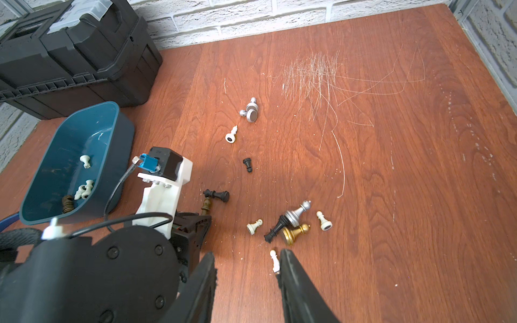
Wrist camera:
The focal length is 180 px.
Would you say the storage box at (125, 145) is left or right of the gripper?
Looks like left.
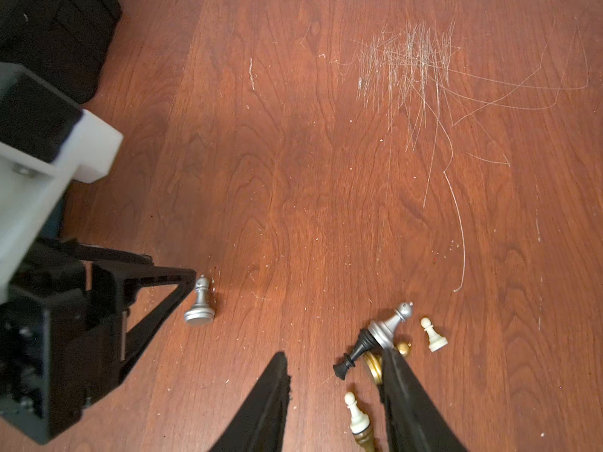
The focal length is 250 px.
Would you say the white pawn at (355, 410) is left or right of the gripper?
Looks like right.
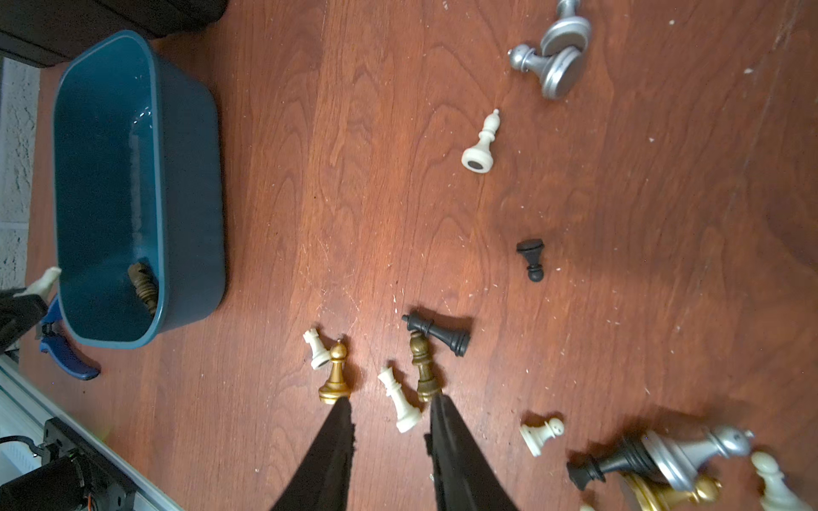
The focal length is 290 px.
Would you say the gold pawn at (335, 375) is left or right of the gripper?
Looks like left.
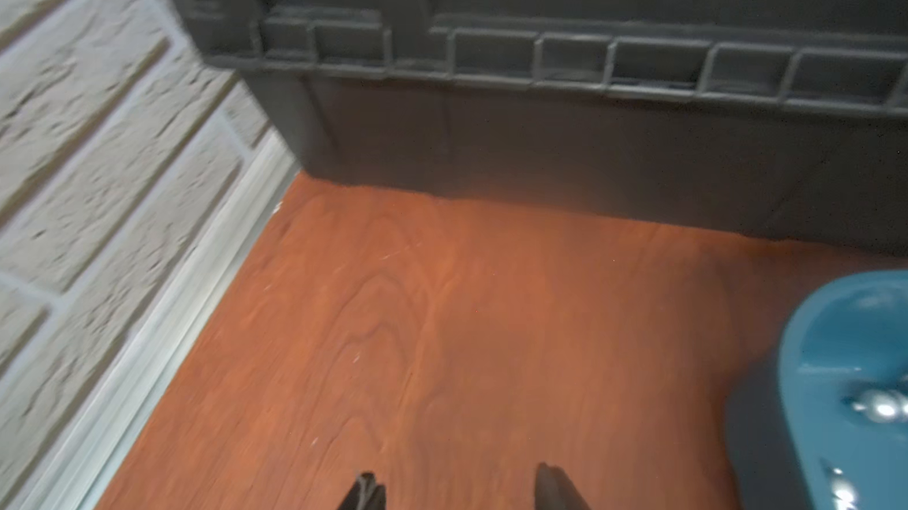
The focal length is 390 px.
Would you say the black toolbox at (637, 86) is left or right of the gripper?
Looks like right.
